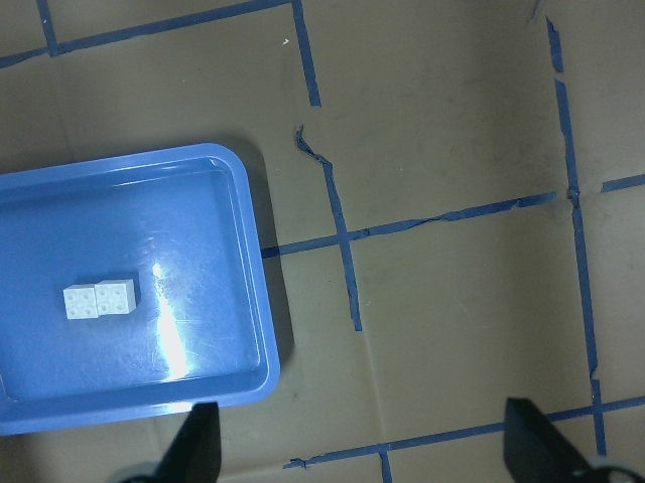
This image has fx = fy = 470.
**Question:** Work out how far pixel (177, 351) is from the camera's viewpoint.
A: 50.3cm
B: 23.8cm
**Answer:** A: 50.3cm

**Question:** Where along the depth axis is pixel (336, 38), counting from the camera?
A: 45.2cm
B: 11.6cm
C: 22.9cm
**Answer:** A: 45.2cm

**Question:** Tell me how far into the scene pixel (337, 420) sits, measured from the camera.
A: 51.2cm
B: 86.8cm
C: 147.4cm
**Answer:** A: 51.2cm

